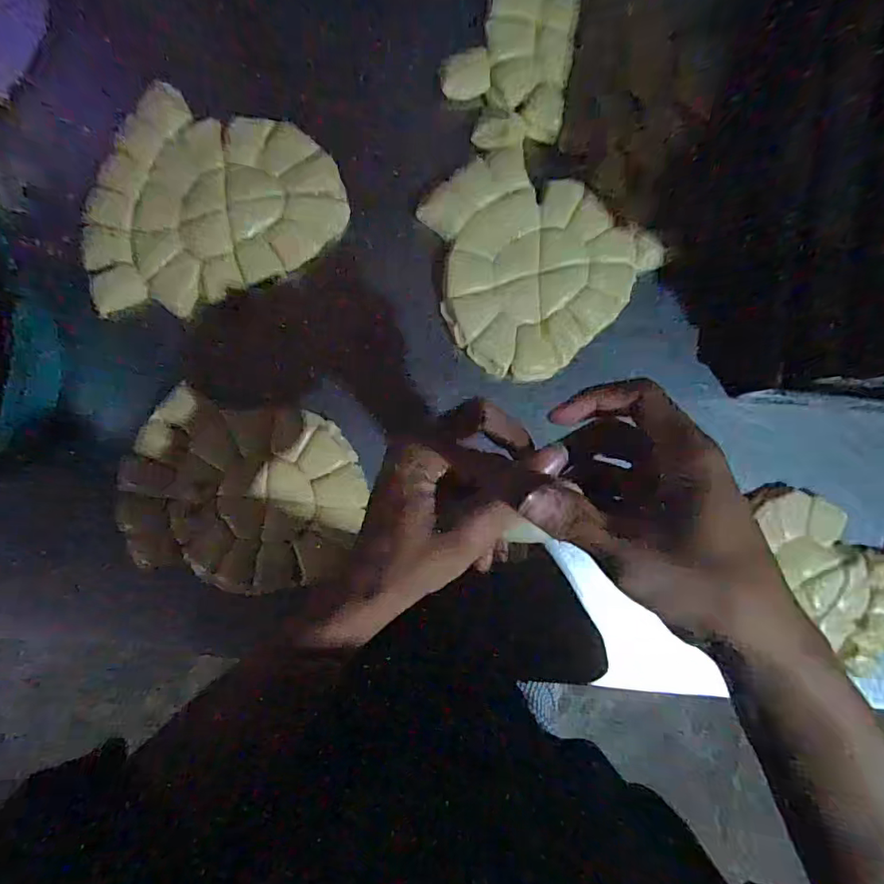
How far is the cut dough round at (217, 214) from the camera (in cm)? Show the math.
Endpoints: (85, 206), (350, 206)
Real span ≈ 22.6 cm
Span in pixels = 350 - 85 = 265 px
Focal length ≈ 530 px
Depth = focal length × real span / span in pixels = 530 × 22.6 / 265 = 45.2 cm
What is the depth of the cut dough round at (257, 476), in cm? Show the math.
Endpoints: (116, 489), (370, 490)
Real span ≈ 22.8 cm
Span in pixels = √((370 - 116)² + (490 - 489)²) = 254 px
Depth = focal length × real span / span in pixels = 530 × 22.8 / 254 = 47.6 cm
